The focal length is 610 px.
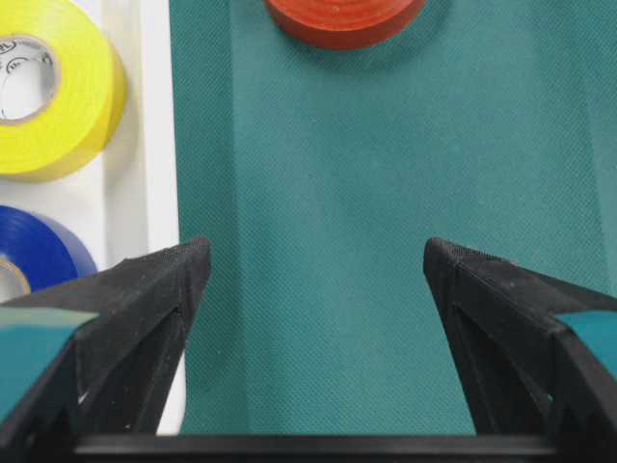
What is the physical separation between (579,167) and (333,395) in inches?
5.03

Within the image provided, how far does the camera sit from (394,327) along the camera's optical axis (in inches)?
9.13

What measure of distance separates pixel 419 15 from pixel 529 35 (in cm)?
4.4

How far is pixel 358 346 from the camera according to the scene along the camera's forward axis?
232 mm

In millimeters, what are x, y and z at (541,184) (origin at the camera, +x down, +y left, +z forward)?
(-16, -93, 234)

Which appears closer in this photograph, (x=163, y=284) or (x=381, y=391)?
(x=163, y=284)

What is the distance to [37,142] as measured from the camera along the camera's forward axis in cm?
23.2

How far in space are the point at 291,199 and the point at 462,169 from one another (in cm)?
6.7

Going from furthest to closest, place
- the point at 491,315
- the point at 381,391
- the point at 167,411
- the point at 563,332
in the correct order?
the point at 381,391 → the point at 167,411 → the point at 491,315 → the point at 563,332

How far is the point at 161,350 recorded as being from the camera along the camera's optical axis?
5.40 inches

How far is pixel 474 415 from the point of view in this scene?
0.424 ft

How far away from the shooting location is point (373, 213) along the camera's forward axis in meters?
0.238

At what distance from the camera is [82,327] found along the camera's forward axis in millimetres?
98

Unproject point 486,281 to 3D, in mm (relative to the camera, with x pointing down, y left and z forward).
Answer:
(10, -37, 120)

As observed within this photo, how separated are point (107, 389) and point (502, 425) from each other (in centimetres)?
8.1

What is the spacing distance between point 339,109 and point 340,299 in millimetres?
75

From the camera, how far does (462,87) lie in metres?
0.242

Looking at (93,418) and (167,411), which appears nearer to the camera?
(93,418)

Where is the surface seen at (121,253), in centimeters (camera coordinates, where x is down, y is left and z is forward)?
(1.0, 7.0, 24.4)

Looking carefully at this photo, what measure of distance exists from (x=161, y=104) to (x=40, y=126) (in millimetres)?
56

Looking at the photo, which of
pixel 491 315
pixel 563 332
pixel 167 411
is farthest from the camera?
pixel 167 411

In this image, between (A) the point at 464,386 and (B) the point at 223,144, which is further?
(B) the point at 223,144

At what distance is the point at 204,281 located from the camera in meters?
0.166
